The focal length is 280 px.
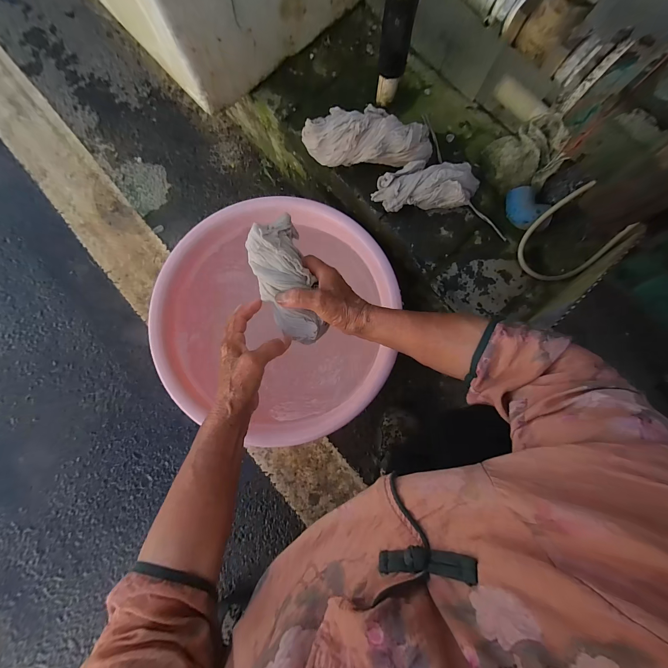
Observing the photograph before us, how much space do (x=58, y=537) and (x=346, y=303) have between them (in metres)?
0.820

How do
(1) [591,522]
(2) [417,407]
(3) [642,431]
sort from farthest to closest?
(2) [417,407]
(3) [642,431]
(1) [591,522]

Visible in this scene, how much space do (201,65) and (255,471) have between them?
72.4 centimetres

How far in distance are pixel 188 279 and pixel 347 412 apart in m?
0.388

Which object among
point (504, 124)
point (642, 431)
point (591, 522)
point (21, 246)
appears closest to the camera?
point (591, 522)

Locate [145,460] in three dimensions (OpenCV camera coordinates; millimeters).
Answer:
(-419, 281, 629)

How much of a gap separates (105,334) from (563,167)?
950 mm

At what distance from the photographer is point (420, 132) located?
428mm

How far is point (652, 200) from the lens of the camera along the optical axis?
247 millimetres

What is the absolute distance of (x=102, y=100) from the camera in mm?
742

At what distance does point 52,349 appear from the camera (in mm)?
665

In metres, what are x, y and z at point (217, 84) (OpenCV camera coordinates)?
(-0.185, -0.398, 0.452)

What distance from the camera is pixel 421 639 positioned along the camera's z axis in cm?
15.4

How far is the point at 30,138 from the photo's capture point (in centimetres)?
73.9

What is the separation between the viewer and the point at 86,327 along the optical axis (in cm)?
66.8

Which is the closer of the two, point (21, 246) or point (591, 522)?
point (591, 522)

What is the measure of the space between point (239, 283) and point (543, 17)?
21.34 inches

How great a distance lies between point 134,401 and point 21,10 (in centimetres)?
113.3

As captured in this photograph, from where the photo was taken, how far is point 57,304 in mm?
684

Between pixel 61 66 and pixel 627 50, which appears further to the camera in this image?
pixel 61 66

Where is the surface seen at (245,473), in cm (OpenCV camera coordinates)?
(-19.2, 30.4, 61.8)

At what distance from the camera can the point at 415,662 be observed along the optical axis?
148mm

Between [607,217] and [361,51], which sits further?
[361,51]
